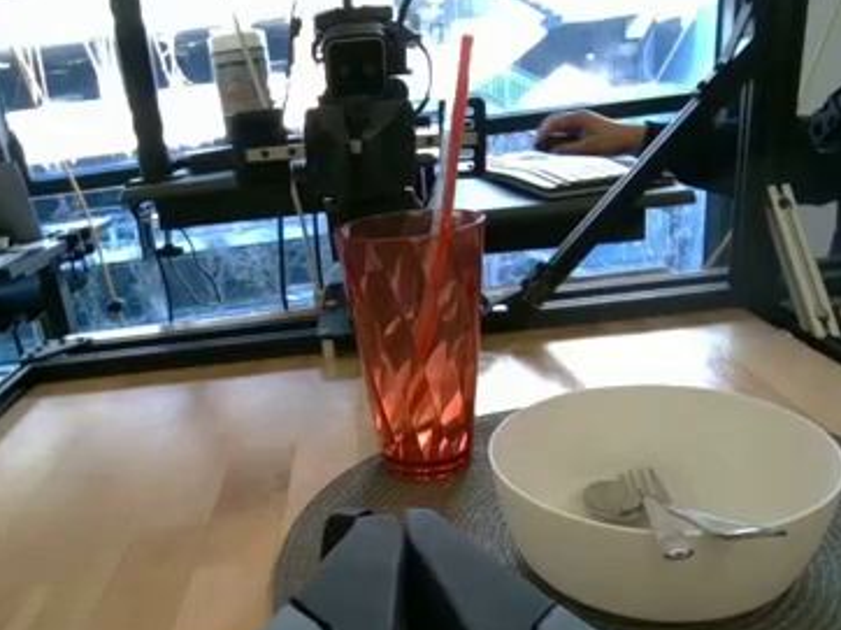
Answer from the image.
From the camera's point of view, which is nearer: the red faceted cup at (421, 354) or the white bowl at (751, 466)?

The white bowl

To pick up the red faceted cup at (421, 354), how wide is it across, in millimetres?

73 millimetres

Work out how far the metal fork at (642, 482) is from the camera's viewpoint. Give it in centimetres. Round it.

41 centimetres

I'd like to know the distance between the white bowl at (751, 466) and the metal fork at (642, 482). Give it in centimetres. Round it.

6 centimetres

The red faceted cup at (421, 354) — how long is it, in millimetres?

169 millimetres

